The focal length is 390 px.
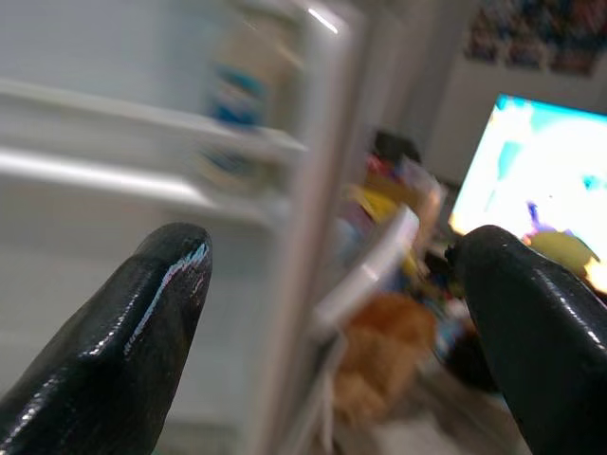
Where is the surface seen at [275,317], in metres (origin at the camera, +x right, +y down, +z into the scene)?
(-0.018, 0.066, 0.267)

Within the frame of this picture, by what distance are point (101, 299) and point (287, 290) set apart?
0.637ft

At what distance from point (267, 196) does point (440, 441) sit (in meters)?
1.095

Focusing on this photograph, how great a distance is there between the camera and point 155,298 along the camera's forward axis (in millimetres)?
66

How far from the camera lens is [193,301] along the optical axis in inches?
3.33

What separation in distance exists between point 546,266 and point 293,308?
19.6 centimetres

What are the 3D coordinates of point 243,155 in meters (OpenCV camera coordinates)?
(-0.035, -0.040, 0.228)

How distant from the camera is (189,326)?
0.083m

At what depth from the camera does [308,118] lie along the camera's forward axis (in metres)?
0.209

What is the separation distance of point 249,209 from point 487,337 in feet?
0.598

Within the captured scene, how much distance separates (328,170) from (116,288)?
0.565 feet

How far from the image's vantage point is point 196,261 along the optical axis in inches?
3.40

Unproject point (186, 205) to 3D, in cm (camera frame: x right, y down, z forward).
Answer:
(-7.5, -1.2, 25.1)

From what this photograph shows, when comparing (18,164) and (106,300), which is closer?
(106,300)

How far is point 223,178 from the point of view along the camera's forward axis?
0.237m

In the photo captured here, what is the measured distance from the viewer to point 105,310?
0.063 metres

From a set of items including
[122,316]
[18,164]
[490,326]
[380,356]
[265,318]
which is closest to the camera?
[122,316]

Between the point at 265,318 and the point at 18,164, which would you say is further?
the point at 265,318

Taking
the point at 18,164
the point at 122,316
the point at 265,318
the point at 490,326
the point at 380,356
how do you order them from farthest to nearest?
the point at 380,356 → the point at 265,318 → the point at 18,164 → the point at 490,326 → the point at 122,316

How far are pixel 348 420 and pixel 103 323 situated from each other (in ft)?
3.575

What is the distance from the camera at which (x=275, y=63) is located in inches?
8.67

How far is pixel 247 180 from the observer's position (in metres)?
0.237

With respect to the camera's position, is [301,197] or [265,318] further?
[265,318]
